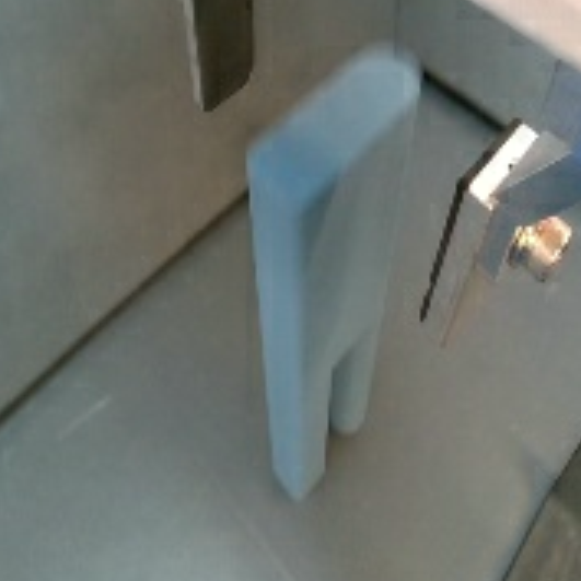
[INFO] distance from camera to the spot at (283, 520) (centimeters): 23.5
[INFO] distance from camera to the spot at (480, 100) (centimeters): 34.5
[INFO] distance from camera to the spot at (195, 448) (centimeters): 25.2
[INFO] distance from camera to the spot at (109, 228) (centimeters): 27.6
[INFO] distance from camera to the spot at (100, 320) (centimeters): 27.7
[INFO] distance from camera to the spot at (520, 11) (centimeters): 6.8
